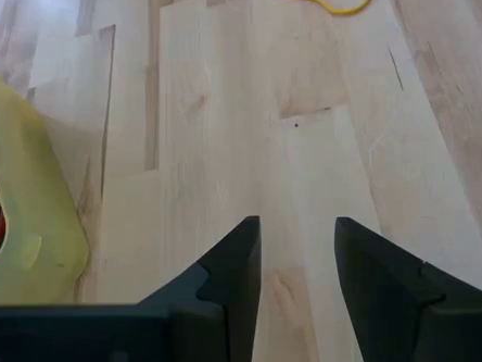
### In the camera's picture, would you move the gripper up or down to point at the shallow yellow plastic bin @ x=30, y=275?
Down, in the camera frame.

### Please say whether the shallow yellow plastic bin lies to the right of the robot's hand. True or false?
False

### Teleop check — nudging the hand 6 inches forward, would it still be short of the shallow yellow plastic bin? True or false?
False

